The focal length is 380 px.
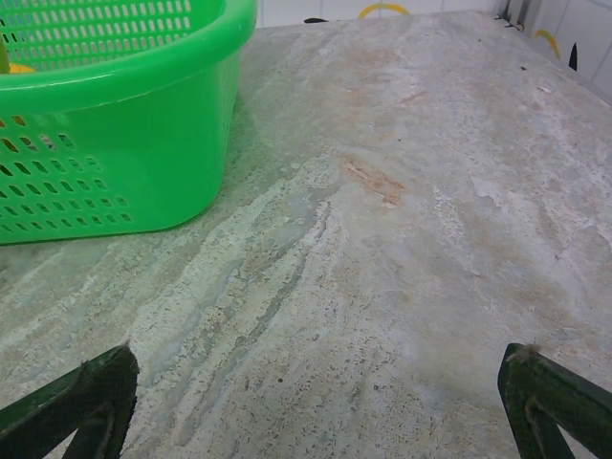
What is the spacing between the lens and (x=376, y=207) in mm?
202

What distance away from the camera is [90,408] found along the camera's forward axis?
77mm

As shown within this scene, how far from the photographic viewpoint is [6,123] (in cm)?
12.9

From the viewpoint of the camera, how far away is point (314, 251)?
0.600ft

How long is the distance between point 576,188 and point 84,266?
0.263 metres

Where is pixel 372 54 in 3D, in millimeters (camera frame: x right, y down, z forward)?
(59, -165, 352)

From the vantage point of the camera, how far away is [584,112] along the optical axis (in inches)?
10.16

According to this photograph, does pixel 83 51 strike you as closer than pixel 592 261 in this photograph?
No

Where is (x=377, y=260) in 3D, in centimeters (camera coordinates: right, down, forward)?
(3.2, 1.4, 17.7)

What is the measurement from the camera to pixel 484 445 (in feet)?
0.394

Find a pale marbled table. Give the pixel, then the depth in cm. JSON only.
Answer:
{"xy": [411, 239], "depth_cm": 18.5}

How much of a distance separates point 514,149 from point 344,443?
0.658 ft

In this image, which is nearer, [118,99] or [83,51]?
[118,99]

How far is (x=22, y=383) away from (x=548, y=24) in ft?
1.859

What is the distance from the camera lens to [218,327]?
0.157 meters

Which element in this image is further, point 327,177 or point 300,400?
point 327,177

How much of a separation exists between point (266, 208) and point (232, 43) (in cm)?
9.4

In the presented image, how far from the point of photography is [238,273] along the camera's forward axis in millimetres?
176
